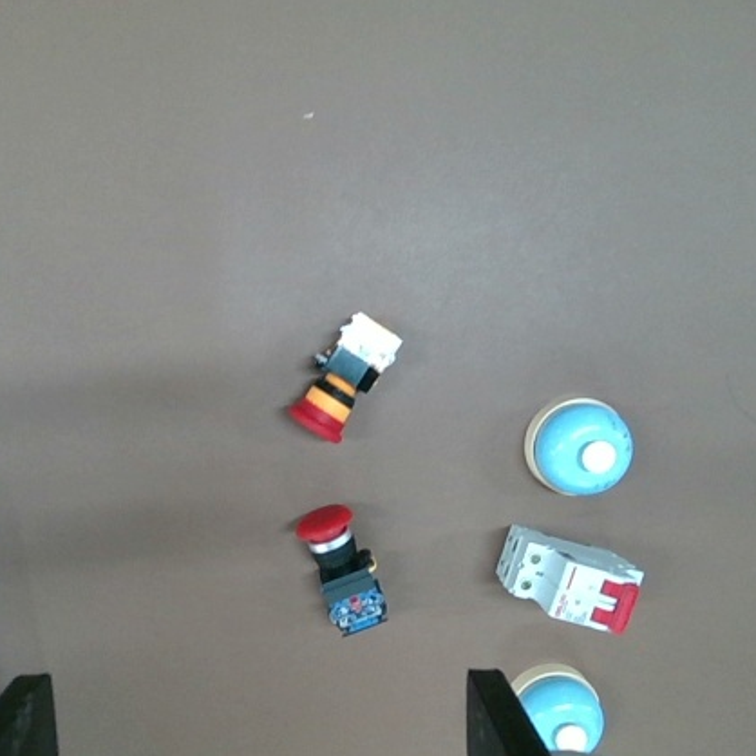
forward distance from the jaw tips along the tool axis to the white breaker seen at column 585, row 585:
0.240 metres.
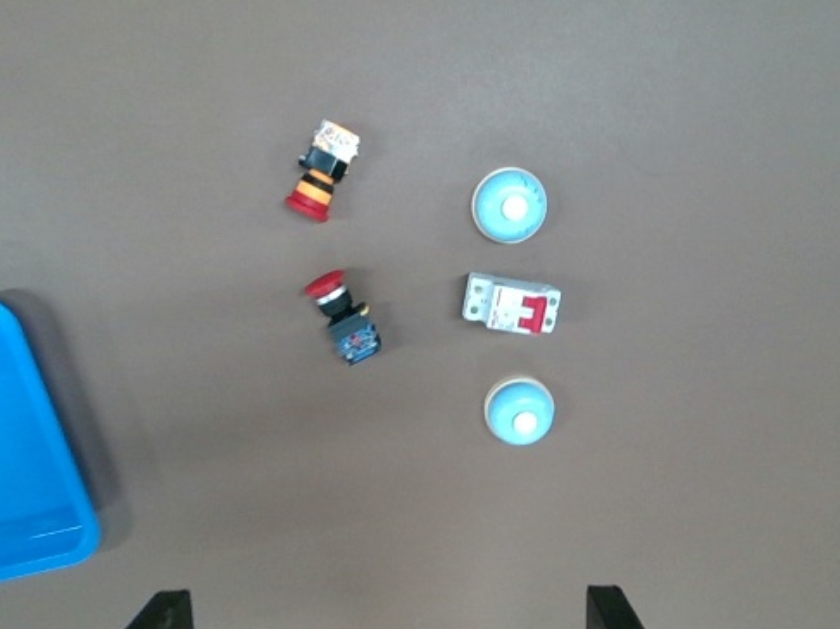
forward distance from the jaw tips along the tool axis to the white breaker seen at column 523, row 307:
0.386 metres.
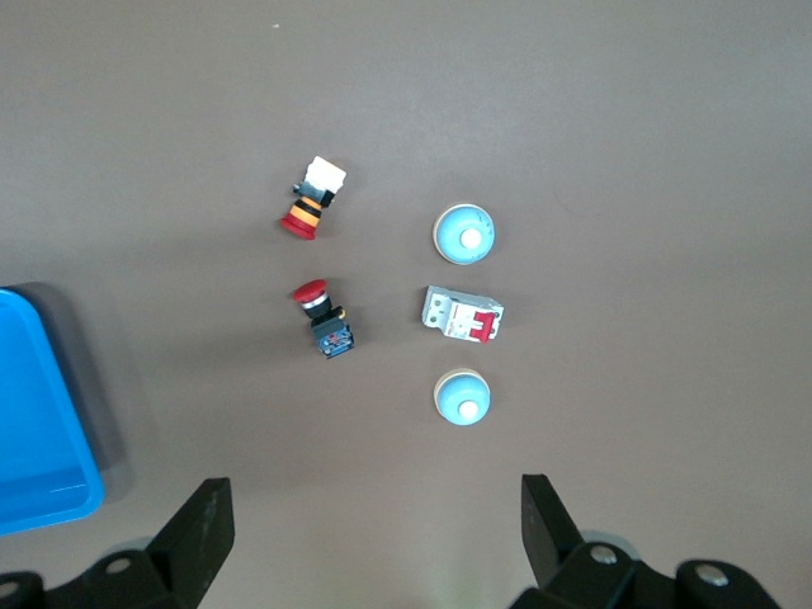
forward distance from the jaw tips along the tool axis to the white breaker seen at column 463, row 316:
0.324 metres.
